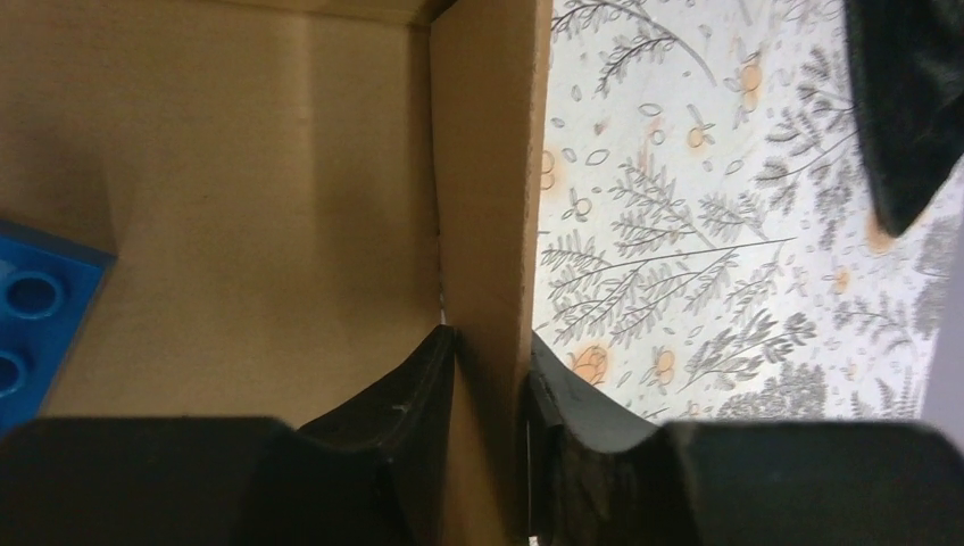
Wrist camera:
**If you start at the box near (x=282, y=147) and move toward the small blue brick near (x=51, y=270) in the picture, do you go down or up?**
Down.

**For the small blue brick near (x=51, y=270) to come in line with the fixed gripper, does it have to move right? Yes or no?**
Yes.

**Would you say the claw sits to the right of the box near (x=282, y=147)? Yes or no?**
Yes.

